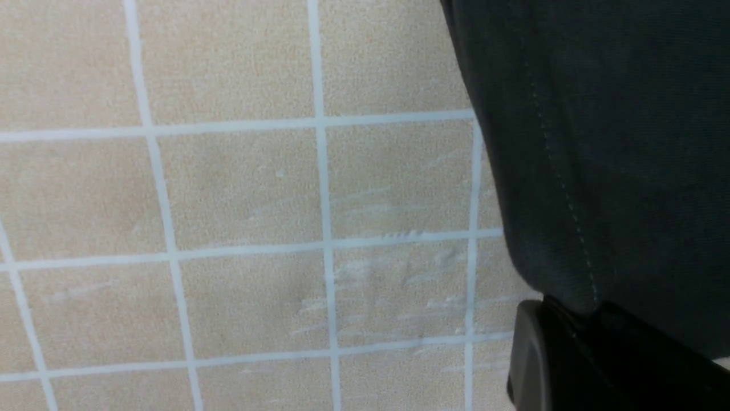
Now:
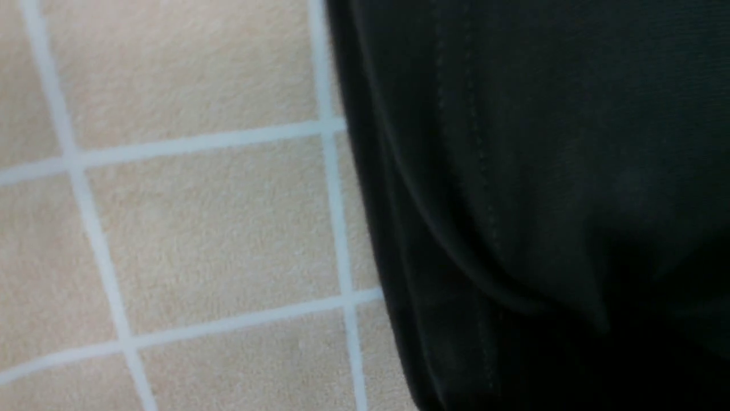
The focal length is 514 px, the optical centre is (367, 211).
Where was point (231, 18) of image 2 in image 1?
out of view
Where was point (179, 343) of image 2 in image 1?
out of view
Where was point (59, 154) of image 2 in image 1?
out of view
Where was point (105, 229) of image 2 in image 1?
out of view
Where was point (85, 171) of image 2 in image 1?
out of view
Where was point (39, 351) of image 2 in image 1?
out of view
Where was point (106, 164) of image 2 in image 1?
out of view
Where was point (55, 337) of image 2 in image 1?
out of view
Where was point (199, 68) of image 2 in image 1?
out of view
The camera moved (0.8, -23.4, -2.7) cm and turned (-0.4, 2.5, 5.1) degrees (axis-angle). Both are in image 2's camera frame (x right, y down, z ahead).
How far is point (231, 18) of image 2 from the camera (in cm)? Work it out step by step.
Same point in image 1: out of view, so can't triangulate
Estimated depth ≈ 9.0 cm
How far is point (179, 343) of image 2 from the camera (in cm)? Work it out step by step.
Same point in image 1: out of view, so can't triangulate
Estimated depth ≈ 11.0 cm
